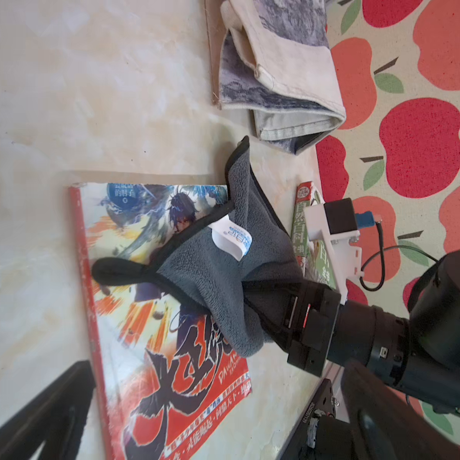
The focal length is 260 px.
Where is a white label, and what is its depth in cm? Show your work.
Pixel: (232, 239)
Edge pixels: (212, 222), (247, 252)
Apparent size = √((247 - 212)² + (252 - 222)²) = 46 px
Physical size ≈ 4.2 cm
Depth = focal length × physical size / apparent size = 260 × 4.2 / 46 = 23.7 cm
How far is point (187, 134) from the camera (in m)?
0.264
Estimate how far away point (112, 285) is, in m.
0.175
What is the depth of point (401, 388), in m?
0.209
